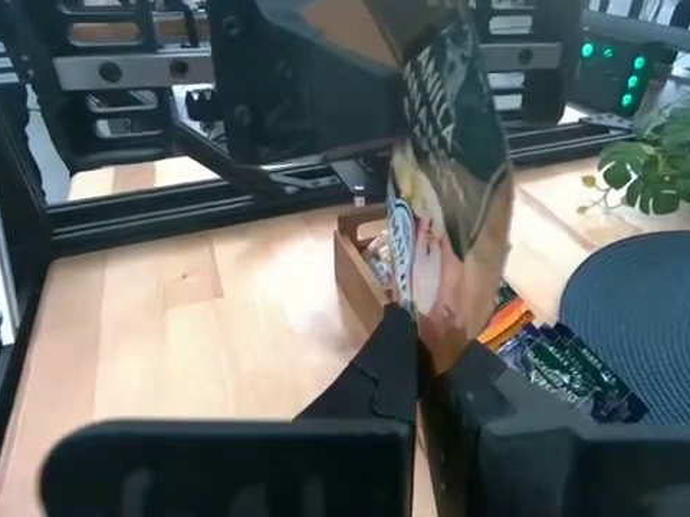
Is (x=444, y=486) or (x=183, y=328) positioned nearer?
(x=444, y=486)

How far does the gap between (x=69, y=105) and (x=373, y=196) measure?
369 millimetres

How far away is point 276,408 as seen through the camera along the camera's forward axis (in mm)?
303

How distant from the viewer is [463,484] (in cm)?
6.7

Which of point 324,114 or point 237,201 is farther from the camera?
point 237,201

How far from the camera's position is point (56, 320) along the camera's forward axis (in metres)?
0.380

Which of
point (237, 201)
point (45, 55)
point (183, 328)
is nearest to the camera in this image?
point (45, 55)

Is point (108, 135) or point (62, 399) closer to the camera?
point (108, 135)

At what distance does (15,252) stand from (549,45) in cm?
43.8

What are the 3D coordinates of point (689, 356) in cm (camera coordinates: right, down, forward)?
(25.1, 7.2, 32.2)

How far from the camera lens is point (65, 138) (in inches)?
6.25

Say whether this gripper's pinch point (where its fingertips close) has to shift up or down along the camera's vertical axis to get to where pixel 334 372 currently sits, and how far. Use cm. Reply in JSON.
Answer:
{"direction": "down", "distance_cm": 6.1}

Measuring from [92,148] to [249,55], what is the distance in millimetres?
68

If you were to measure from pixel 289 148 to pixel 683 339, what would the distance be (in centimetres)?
34.7

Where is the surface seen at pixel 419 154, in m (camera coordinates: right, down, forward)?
(0.014, -0.019, 0.086)

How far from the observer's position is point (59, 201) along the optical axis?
0.462 metres

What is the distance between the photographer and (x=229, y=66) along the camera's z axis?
0.139m

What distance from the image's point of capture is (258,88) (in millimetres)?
143

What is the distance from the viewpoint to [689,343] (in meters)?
0.332

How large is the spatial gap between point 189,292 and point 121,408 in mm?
116

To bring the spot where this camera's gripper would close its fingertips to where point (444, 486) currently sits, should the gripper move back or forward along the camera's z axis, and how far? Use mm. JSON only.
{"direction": "back", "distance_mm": 31}

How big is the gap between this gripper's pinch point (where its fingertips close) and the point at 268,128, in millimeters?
82

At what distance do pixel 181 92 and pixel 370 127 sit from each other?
0.094m

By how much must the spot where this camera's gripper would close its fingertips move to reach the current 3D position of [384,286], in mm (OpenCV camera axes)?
(12, 2, 227)

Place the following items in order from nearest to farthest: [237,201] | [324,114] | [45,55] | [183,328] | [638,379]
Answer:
[324,114] < [45,55] < [638,379] < [183,328] < [237,201]

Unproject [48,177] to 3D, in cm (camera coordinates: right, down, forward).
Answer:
(-26.7, -7.3, 43.4)

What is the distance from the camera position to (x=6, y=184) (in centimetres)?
39.7
